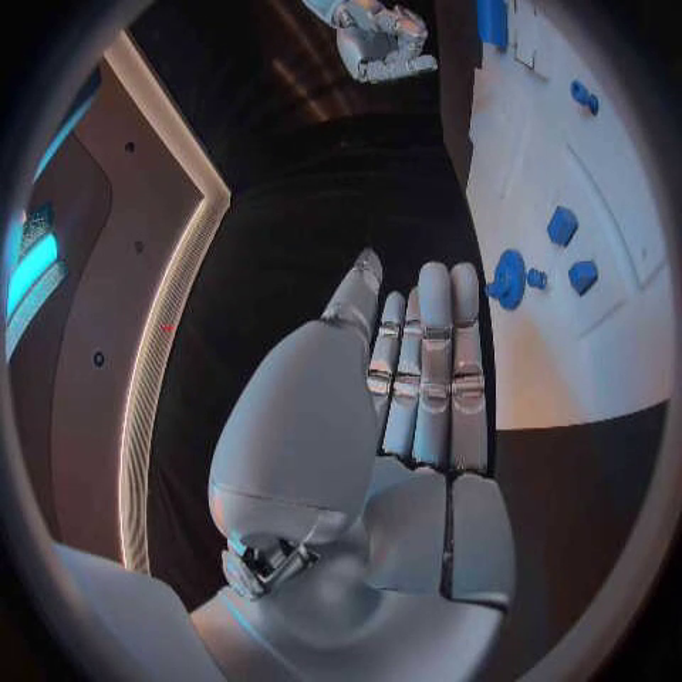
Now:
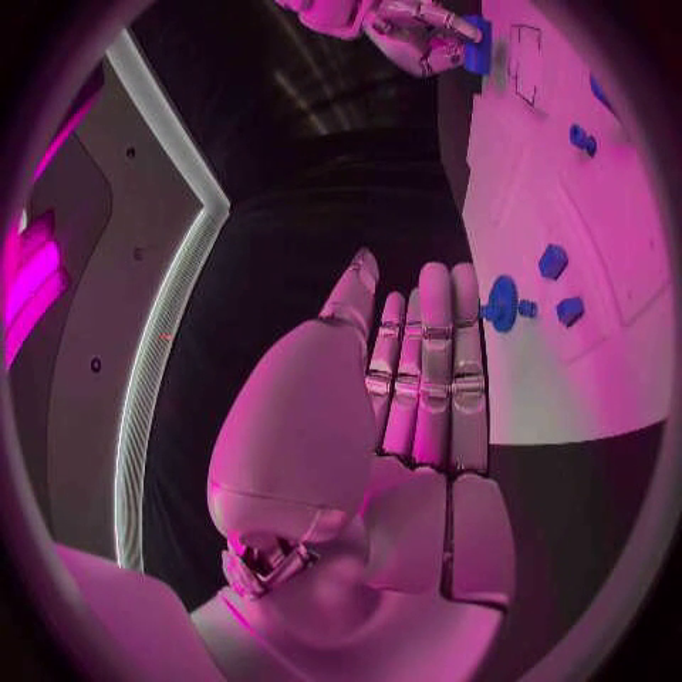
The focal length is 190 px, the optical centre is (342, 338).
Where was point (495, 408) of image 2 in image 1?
[501, 392]
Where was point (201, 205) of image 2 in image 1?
[201, 196]
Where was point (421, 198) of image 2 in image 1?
[423, 182]
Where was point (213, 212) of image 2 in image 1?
[214, 203]
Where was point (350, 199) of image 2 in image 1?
[351, 185]
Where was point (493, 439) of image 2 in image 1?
[499, 425]
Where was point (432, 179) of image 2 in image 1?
[435, 163]
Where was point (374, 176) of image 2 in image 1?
[375, 162]
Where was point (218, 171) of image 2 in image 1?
[217, 162]
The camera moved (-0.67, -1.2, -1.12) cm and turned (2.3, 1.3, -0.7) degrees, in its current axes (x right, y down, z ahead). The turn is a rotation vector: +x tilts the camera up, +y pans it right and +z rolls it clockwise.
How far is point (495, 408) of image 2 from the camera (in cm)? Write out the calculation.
In image 1: (501, 392)
Lens distortion: too large to triangulate
Depth by eye ≈ 20.5 cm
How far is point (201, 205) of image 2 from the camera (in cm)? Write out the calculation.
In image 1: (201, 196)
Lens distortion: too large to triangulate
Depth by eye ≈ 96.0 cm
